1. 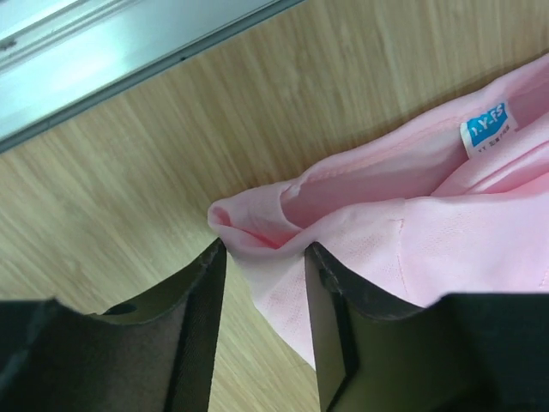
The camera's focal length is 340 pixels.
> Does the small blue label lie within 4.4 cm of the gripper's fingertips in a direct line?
no
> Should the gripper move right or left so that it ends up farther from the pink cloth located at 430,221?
left
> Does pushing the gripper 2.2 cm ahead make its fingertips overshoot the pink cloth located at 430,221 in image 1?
yes
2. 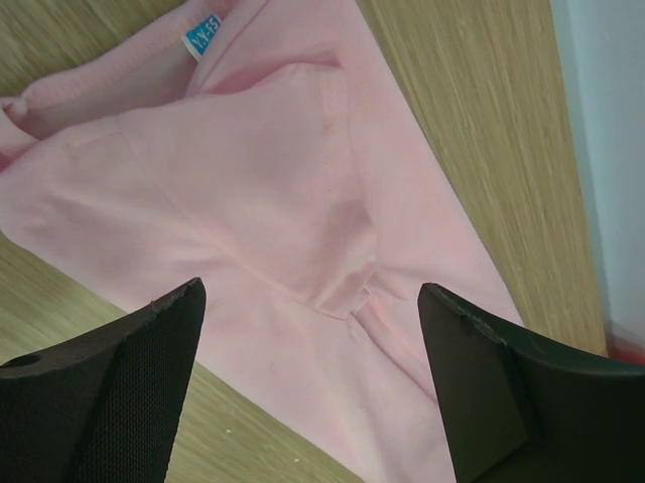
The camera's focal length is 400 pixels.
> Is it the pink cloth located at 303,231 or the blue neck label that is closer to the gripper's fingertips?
the pink cloth
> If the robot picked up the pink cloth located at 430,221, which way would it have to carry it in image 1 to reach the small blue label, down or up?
up
